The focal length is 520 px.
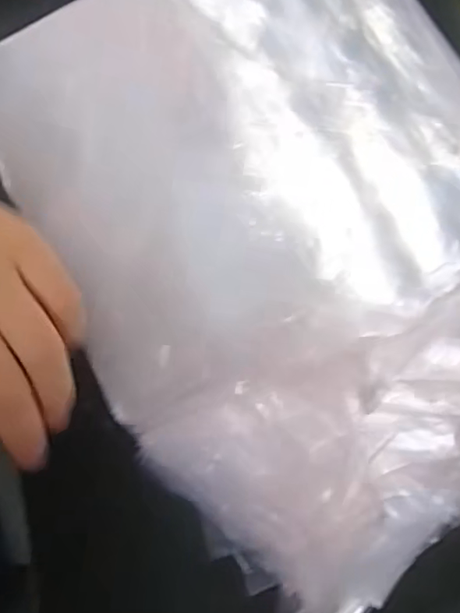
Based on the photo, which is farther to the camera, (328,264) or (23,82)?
(23,82)

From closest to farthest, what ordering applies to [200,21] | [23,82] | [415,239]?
[415,239], [200,21], [23,82]

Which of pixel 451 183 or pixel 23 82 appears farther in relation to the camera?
pixel 23 82

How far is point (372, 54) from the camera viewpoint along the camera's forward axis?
265 millimetres

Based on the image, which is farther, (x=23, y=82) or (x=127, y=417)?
(x=23, y=82)

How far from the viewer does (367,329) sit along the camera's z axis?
9.46 inches

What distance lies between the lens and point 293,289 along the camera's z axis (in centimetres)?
24.8

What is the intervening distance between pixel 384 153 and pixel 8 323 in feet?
0.606

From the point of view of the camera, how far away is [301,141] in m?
0.251

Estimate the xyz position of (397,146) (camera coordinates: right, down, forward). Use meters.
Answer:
(0.085, -0.083, 0.246)

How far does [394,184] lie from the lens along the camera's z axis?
0.243m

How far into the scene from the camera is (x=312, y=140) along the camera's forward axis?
0.250 m

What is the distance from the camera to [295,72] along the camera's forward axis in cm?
25.5

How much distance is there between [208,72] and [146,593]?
293 mm

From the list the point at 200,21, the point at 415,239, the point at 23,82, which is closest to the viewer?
the point at 415,239

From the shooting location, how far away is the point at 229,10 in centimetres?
26.5

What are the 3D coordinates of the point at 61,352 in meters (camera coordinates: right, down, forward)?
(-0.064, 0.015, 0.213)

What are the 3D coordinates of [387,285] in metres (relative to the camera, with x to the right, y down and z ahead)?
(0.076, -0.012, 0.239)

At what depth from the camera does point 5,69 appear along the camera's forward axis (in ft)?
0.993

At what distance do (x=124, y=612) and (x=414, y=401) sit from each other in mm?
200

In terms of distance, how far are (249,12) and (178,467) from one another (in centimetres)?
24.1

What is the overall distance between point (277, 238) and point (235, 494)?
124 millimetres

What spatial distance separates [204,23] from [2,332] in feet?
0.612
